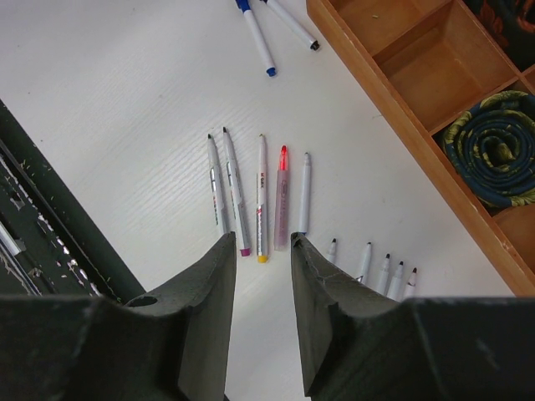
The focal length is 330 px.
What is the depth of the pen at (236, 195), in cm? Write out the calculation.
Actual size ~ 13.3 cm
Edge pixels: (226, 128), (246, 255)
Size in the image = sqrt((246 - 226)**2 + (255 - 128)**2) = 129 px
Distance from the camera = focal length * actual size / size in the image = 330 * 13.3 / 129 = 34.0 cm
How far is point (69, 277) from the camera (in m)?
0.36
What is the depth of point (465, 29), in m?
0.28
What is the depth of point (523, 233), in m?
0.29
